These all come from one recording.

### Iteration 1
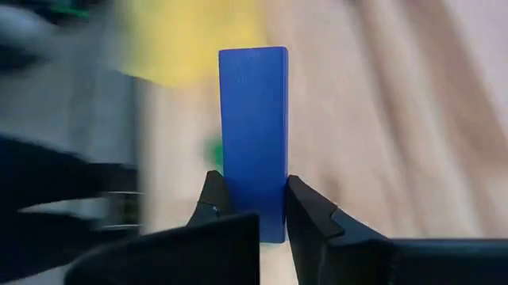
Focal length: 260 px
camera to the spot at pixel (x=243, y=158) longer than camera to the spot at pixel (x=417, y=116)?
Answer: no
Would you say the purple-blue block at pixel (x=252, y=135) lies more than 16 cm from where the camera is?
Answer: no

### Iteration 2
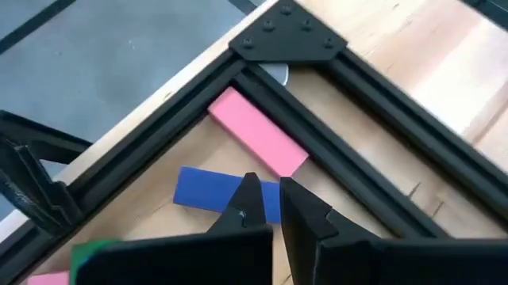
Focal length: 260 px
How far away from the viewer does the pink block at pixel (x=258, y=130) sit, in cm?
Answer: 18

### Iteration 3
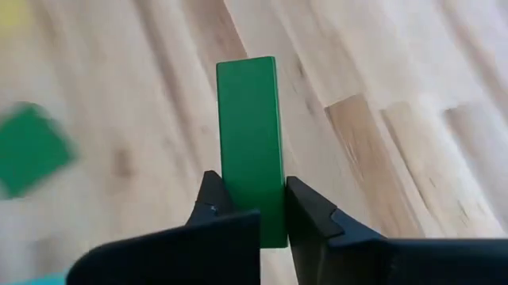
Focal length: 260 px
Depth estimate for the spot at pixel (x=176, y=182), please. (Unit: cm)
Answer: 24
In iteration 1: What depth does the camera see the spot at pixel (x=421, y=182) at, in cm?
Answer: 23
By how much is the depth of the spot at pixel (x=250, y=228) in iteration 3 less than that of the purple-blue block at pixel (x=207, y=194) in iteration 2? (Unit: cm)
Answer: 11
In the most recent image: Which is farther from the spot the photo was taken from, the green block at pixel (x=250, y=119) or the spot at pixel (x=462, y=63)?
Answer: spot at pixel (x=462, y=63)
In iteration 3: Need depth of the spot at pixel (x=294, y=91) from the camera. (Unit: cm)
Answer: 24
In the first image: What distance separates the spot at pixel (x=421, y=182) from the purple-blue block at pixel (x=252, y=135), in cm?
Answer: 21
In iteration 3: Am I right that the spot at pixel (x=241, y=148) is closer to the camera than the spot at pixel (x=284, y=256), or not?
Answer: yes
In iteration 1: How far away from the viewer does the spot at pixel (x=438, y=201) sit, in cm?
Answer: 22
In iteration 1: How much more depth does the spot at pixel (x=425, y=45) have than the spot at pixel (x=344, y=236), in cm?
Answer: 19
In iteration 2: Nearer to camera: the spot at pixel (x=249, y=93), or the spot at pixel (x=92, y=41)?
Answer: spot at pixel (x=249, y=93)
